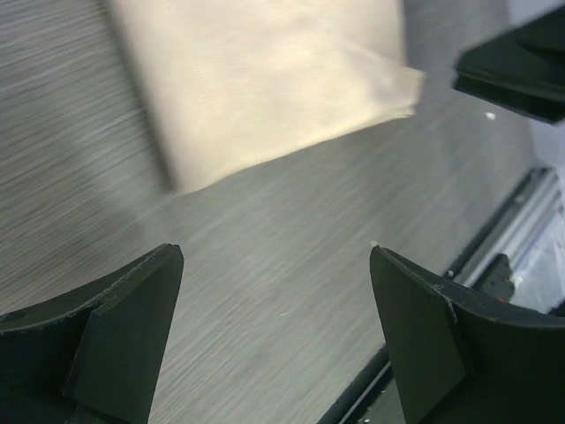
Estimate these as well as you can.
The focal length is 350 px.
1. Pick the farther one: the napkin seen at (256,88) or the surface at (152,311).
napkin seen at (256,88)
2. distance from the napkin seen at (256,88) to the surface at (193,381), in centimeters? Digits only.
19.9
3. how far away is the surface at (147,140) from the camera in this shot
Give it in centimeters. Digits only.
20.5
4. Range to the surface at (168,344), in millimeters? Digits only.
218
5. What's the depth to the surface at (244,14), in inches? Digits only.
9.0
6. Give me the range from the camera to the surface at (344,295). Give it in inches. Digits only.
11.9
